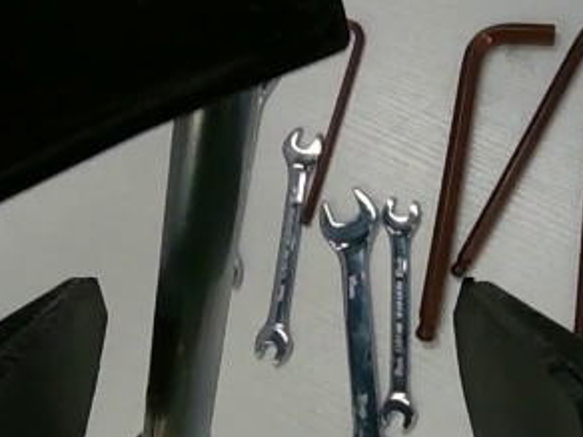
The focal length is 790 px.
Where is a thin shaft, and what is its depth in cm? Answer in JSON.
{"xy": [212, 140], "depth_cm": 10.8}
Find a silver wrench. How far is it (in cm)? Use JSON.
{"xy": [302, 154], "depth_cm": 45.7}
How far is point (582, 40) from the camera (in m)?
0.409
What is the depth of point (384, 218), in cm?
42.8
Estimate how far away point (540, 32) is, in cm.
41.7
